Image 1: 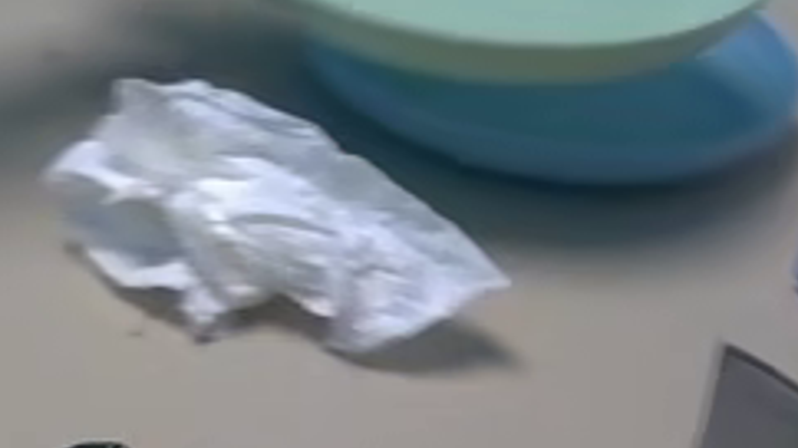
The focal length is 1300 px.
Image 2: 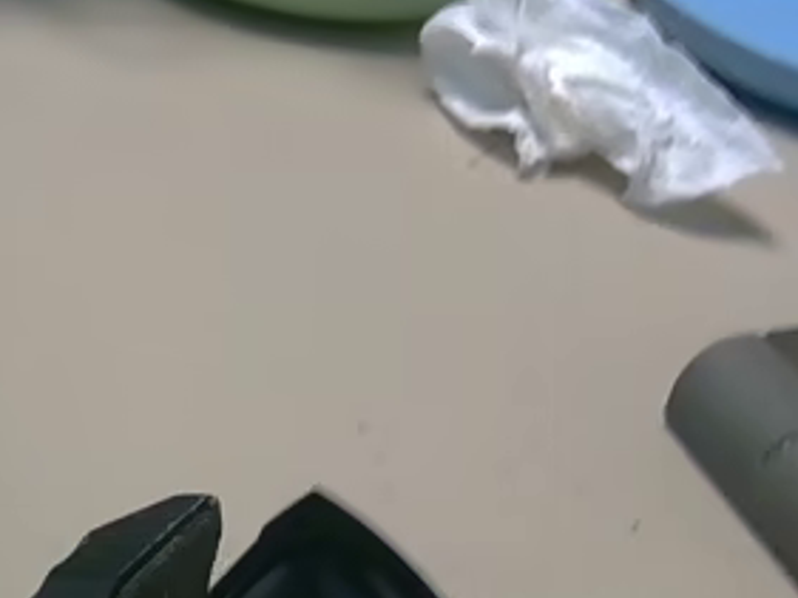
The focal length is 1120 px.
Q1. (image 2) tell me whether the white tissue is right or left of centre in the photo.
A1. right

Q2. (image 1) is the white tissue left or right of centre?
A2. left

